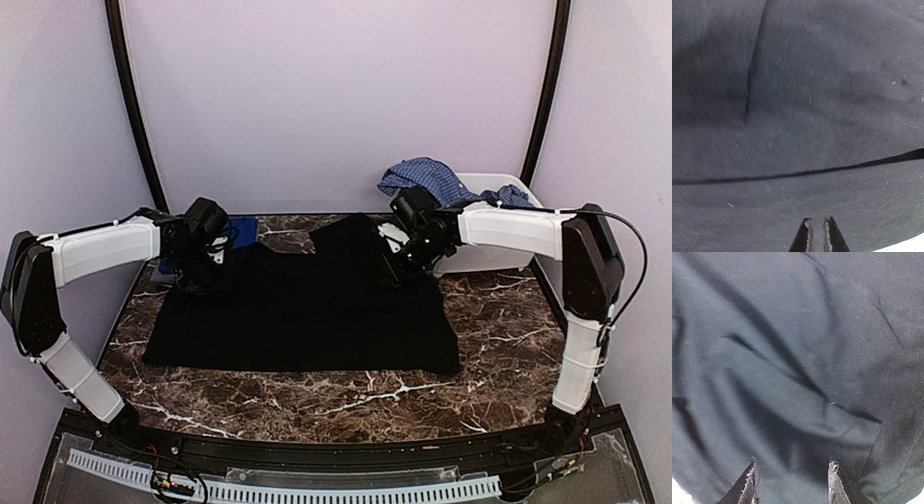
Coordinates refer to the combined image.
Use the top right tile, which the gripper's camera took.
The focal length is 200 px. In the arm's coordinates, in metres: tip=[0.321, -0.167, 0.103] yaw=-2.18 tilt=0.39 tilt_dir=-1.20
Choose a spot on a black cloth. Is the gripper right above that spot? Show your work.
Black cloth: pixel (837, 94)
Going straight down, the gripper lands at: (795, 166)
Gap right in the image ≈ 0.041 m
Gap up in the image ≈ 0.067 m
Image right, in the arm's axes = (cos(yaw), sin(yaw)) = (cos(-2.18), sin(-2.18)) = (-0.572, -0.820)
Image up, in the arm's axes = (-sin(yaw), cos(yaw)) = (0.820, -0.572)
Move = gap right * image right + gap up * image up = 0.041 * (-0.572, -0.820) + 0.067 * (0.820, -0.572) = (0.031, -0.072) m
Target = tip + move = (0.321, -0.167) + (0.031, -0.072) = (0.352, -0.239) m
Distance to move = sqrt(0.031^2 + (-0.072)^2) = 0.078 m
Lined up (within 0.02 m)? 0.078 >= 0.02, so no
